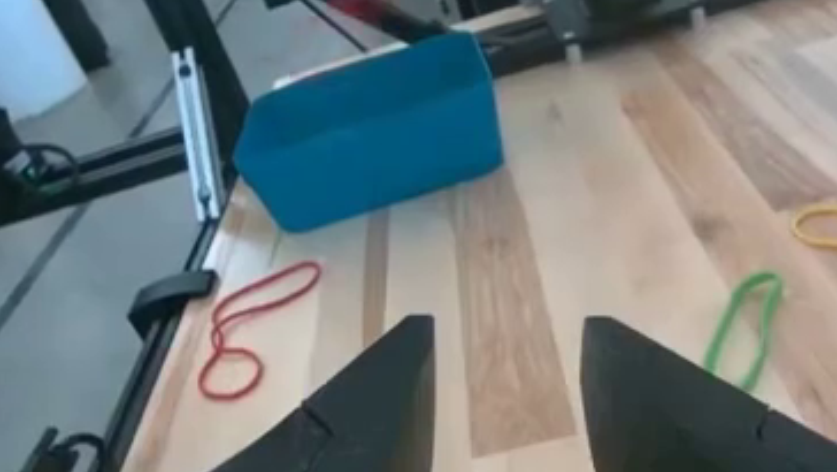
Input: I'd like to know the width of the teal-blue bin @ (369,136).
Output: 177 mm or so.
